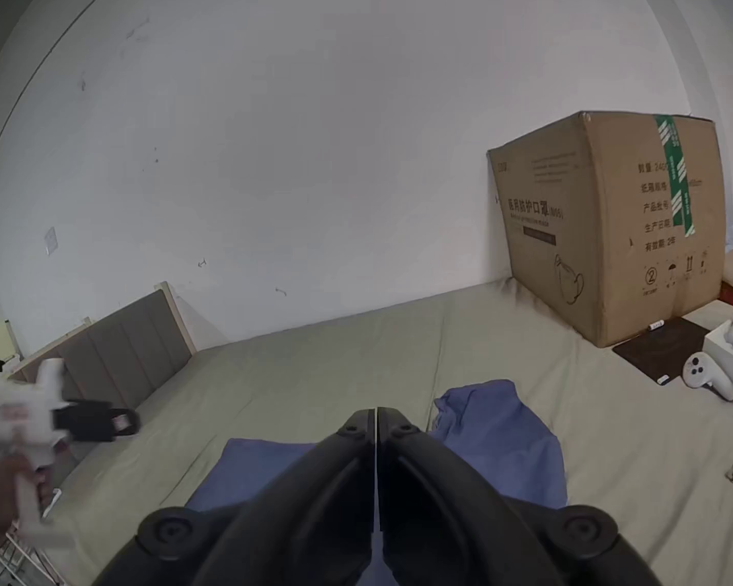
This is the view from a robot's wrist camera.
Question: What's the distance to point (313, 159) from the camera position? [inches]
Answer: Approximately 39.6 inches.

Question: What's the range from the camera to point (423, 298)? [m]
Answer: That's 1.114 metres.

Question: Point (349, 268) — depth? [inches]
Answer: Around 44.3 inches.

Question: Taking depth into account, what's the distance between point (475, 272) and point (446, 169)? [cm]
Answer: Around 41.3 centimetres.

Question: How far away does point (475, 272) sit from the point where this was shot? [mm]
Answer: 1089 millimetres.

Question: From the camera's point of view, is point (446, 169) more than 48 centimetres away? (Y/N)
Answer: Y

